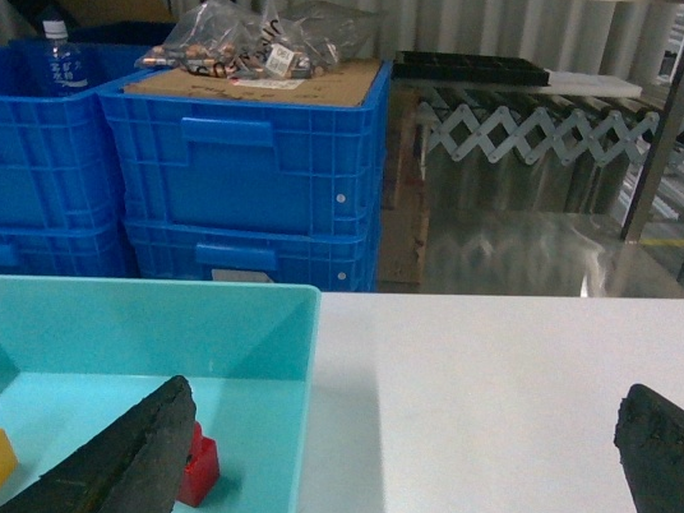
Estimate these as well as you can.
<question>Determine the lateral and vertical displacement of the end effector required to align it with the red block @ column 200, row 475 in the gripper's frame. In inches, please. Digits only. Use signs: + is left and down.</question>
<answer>(4.6, 8.6)</answer>
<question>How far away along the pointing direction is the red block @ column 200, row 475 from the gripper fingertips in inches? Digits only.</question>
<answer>6.2</answer>
